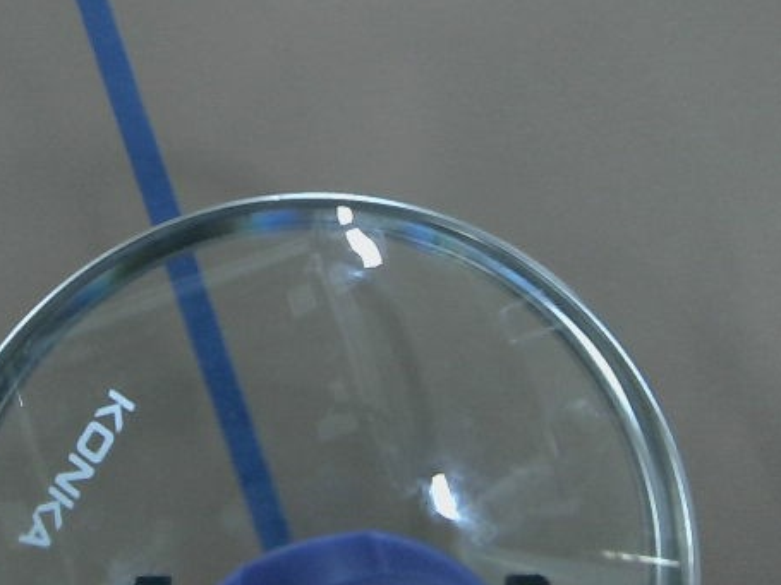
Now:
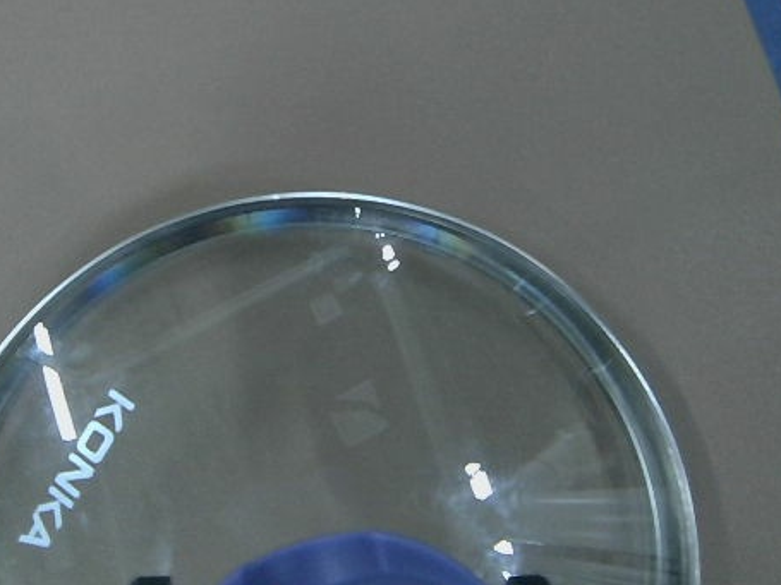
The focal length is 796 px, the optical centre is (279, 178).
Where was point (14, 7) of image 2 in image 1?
out of view
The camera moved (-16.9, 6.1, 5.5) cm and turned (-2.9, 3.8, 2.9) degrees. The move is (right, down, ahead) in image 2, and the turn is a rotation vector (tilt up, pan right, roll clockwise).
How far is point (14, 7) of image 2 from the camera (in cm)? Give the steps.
In image 1: out of view, so can't triangulate
Depth by eye ~ 18.8 cm
